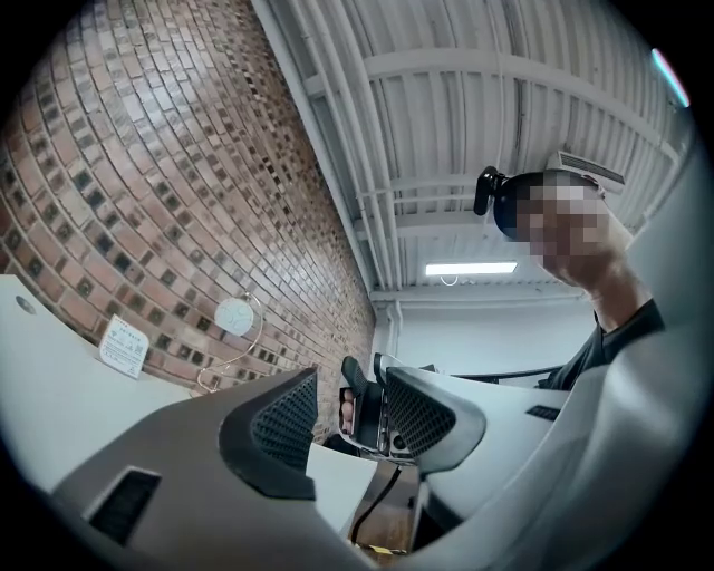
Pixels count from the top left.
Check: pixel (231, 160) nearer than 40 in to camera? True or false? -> True.
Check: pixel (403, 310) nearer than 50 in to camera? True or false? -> False.
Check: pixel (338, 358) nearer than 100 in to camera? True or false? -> True.
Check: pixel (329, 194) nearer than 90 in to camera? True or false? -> True.
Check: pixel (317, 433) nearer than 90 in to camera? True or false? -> True.
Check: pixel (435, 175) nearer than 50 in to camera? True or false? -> False.
